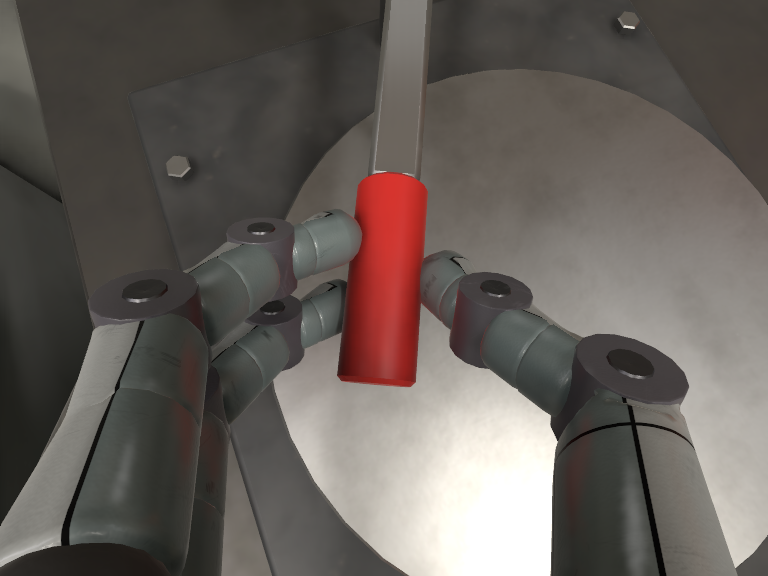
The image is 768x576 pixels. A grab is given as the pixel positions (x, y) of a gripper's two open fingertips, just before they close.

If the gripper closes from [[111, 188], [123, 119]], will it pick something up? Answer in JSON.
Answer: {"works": false, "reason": "misses"}

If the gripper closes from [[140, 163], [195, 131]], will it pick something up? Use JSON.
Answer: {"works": false, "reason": "misses"}

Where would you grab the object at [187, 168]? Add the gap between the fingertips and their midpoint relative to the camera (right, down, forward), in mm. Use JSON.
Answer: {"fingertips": [[155, 189], [207, 153]], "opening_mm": 38, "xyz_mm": [-124, -72, 259]}

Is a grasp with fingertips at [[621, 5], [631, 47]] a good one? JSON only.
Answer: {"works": true}

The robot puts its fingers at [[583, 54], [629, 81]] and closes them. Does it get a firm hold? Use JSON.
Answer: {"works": false, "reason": "misses"}

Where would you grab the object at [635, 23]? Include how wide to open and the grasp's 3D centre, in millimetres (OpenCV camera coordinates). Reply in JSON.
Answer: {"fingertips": [[602, 13], [647, 39]], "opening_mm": 37, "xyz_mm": [171, -186, 299]}

